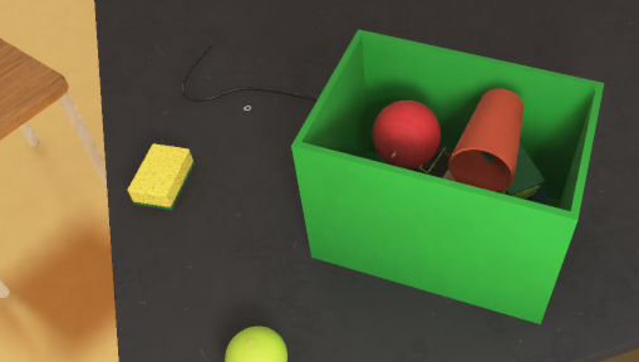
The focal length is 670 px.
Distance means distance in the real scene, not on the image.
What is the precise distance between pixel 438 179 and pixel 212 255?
0.360 metres

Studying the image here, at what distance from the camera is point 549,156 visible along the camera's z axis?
2.774 ft

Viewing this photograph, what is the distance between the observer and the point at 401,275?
0.835 m

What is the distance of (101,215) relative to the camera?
6.678ft

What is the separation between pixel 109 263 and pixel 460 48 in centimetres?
122.9

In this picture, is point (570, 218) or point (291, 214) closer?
point (570, 218)

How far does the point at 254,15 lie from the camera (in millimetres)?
1207

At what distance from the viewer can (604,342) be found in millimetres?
773

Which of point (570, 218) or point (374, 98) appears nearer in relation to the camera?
point (570, 218)

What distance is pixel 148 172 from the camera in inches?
37.61

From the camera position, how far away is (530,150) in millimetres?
851

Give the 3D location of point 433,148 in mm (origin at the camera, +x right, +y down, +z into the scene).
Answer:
(134, -38, 783)

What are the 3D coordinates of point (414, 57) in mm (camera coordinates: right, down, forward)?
(116, -151, 809)

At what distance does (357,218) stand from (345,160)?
0.100 meters

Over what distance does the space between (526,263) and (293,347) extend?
0.960 ft

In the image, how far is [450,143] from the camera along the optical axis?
0.903 m

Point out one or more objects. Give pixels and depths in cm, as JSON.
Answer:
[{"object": "sponge", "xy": [161, 176], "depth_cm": 94.9}, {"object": "cup", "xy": [494, 137], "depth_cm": 70.9}]
